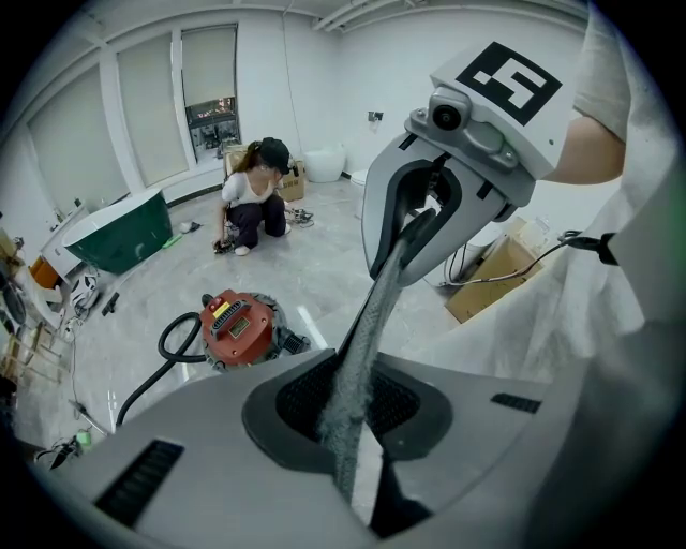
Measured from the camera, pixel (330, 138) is 250 centimetres away.
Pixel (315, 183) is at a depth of 234 centimetres.
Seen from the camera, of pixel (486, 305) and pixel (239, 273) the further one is pixel (239, 273).
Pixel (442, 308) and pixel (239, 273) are 148 centimetres apart.
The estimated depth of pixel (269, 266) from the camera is 113 centimetres.
